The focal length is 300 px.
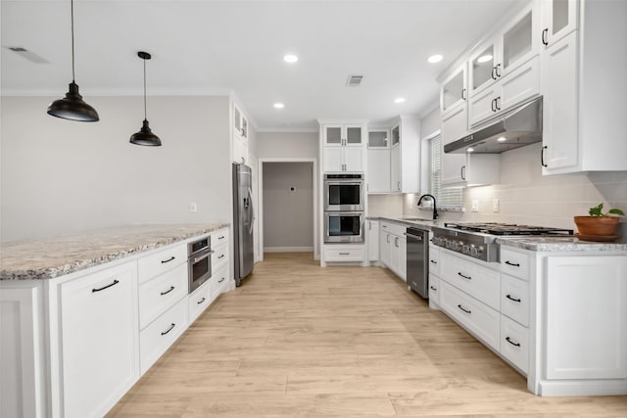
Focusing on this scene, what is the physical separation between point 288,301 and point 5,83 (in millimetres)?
4367

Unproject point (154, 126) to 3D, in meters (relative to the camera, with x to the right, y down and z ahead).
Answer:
(-2.11, -1.09, 3.96)

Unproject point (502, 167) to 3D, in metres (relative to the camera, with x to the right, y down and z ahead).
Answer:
(1.88, -0.41, 2.98)

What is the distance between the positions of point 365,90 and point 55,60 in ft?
11.5

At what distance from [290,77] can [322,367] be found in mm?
3060

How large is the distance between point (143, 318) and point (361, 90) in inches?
140

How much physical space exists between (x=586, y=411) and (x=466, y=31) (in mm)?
2841

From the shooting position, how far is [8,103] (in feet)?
12.8

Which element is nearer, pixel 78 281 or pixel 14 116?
pixel 78 281

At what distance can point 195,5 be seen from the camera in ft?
7.41

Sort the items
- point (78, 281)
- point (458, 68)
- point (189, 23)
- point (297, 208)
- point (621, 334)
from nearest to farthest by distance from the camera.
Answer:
point (78, 281) < point (621, 334) < point (189, 23) < point (458, 68) < point (297, 208)

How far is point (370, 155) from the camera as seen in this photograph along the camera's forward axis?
223 inches

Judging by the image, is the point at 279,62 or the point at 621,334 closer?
the point at 621,334

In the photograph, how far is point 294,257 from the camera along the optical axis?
6391 mm

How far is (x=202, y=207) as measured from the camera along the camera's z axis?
402 cm

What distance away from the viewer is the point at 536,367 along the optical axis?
5.69 feet

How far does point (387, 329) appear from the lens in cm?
270

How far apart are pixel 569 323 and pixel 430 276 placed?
150 centimetres

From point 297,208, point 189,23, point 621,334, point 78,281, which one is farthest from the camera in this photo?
point 297,208

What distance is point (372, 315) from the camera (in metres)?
3.03

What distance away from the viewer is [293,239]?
7.33 meters

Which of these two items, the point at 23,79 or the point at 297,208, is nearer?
the point at 23,79

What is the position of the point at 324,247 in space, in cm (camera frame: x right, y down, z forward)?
(20, 69, 539)
